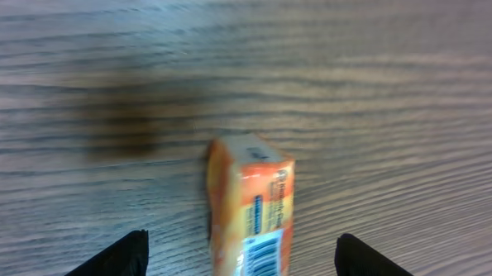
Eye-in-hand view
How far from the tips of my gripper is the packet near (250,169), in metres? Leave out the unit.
0.03
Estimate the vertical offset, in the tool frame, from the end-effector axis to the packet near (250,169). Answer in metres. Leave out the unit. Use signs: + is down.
-0.03
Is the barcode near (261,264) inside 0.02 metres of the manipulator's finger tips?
yes
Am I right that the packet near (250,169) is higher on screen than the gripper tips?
yes
